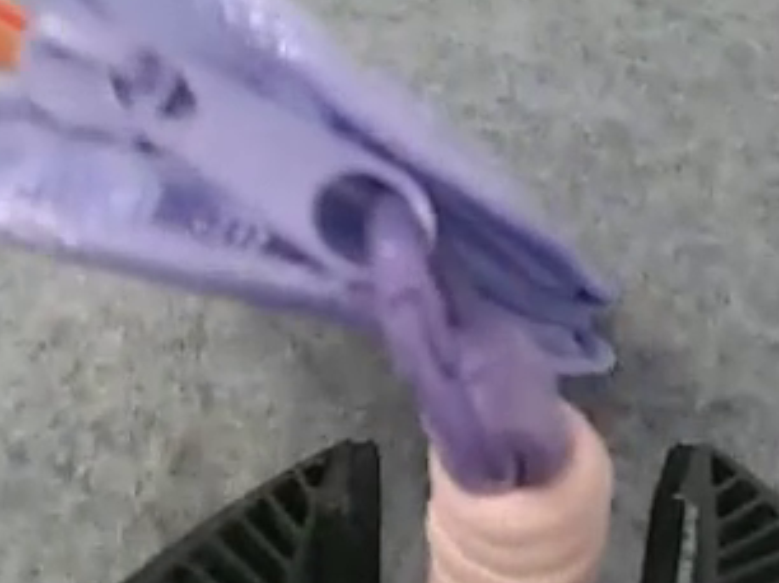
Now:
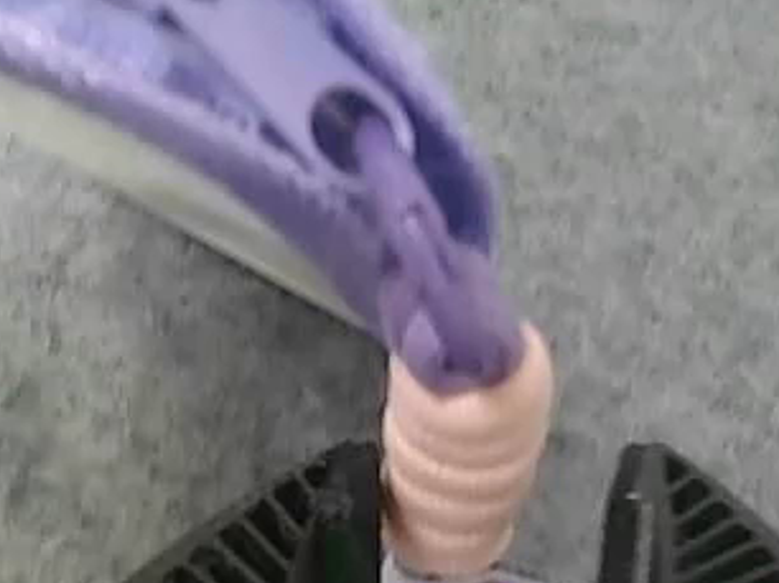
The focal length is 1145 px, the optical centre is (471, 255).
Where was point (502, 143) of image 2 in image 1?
[611, 106]
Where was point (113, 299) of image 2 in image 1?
[253, 345]
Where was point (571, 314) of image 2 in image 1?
[714, 269]
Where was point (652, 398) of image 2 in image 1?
out of view
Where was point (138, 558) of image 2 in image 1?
out of view
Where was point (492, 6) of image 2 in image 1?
out of view
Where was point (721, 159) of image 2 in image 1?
out of view
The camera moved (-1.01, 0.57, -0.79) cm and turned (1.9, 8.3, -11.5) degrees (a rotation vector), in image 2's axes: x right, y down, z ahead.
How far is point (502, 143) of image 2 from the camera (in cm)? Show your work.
Match in image 1: (611, 106)
Lens distortion: small
Corrected for the turn = (611, 106) rotated by (-1.9, -8.3, 11.5) degrees = (468, 159)
Disparity in x = 468 - 502 = -34 px
Pixels from centre = 468 - 471 = -3 px
Depth = (focal length · move right - pixels from centre · move ahead) / disparity = (1145 · (-1.01) - (-3) · (-0.79)) / (-34) = (-1156.45 - 2.37) / (-34) = -1158.82 / (-34) = 34.1 cm
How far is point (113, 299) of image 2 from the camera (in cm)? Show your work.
Match in image 1: (253, 345)
Lens distortion: small
Corrected for the turn = (253, 345) rotated by (-1.9, -8.3, 11.5) degrees = (57, 323)
Disparity in x = 57 - 113 = -56 px
Pixels from centre = 57 - 471 = -414 px
Depth = (focal length · move right - pixels from centre · move ahead) / disparity = (1145 · (-1.01) - (-414) · (-0.79)) / (-56) = (-1156.45 - 327.06) / (-56) = -1483.51 / (-56) = 26.5 cm
